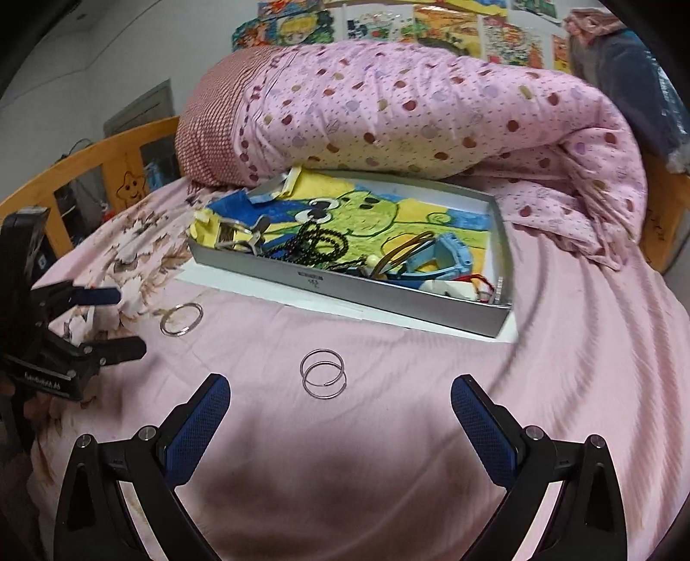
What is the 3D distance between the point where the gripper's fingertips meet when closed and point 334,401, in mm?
39

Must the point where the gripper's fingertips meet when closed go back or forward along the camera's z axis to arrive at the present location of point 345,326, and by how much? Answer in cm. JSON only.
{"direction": "forward", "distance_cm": 7.6}

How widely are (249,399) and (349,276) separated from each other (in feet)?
0.376

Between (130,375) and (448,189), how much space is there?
1.453 feet

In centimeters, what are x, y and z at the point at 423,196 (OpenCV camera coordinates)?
(12.5, -15.5, 36.3)

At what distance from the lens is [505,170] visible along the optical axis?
1.033 feet

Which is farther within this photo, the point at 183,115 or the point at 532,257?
the point at 183,115

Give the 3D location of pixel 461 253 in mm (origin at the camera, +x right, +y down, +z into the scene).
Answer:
(101, -39, 203)

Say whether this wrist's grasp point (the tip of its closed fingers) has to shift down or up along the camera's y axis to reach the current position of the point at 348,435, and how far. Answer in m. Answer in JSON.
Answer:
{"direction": "down", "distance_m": 0.041}

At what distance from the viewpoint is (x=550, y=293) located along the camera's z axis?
0.202 metres

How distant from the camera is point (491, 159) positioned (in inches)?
12.40

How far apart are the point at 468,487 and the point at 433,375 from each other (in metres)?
0.080

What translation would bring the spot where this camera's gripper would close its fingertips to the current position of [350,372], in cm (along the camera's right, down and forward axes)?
(0.6, 1.1, 4.4)

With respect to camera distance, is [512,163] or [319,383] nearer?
[319,383]

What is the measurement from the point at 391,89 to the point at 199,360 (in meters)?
0.387

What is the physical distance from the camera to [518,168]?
30.0 centimetres

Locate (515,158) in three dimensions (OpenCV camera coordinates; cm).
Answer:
(26.6, -21.5, 29.3)

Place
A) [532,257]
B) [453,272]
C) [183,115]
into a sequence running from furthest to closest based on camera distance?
[183,115] → [532,257] → [453,272]

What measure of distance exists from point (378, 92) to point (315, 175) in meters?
0.178

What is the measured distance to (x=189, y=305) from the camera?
0.770 ft

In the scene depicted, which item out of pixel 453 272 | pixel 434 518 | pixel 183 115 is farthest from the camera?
pixel 183 115

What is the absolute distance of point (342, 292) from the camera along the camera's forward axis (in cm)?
22.1

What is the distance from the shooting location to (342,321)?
8.26 inches

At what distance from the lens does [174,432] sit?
6.4 cm

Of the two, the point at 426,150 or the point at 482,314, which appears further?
the point at 426,150

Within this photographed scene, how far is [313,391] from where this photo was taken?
0.164 metres

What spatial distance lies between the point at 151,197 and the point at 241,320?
480mm
